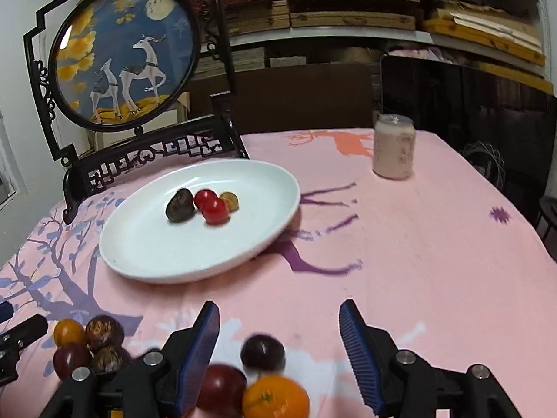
Question: Estimate the width of the smooth red tomato at x=215, y=212: is it below 0.7 inches?
[A] Yes
[B] No
Answer: [B]

Question: To move the plate at x=145, y=247 onto the spot where the smooth red tomato at x=215, y=212 is, which way and how far in camera left/right, up/down and forward/back?
[A] left by 3 inches, down by 2 inches and forward by 0 inches
[B] right by 3 inches, up by 2 inches and forward by 0 inches
[C] left by 3 inches, up by 2 inches and forward by 0 inches
[D] right by 3 inches, down by 2 inches and forward by 0 inches
Answer: [B]

